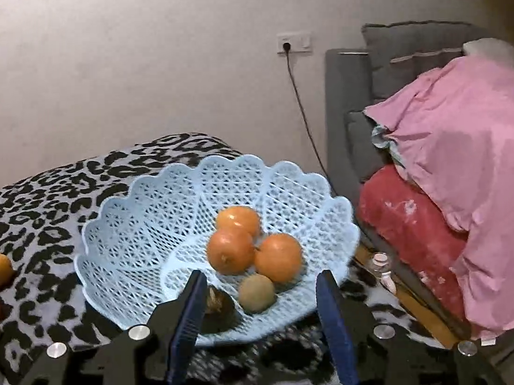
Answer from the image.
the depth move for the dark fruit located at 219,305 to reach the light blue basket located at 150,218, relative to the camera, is farther
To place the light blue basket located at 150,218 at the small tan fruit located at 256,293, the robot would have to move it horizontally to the right in the image.
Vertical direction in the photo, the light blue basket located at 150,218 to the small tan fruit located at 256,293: down.
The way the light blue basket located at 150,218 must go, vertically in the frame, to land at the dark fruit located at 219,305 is down.
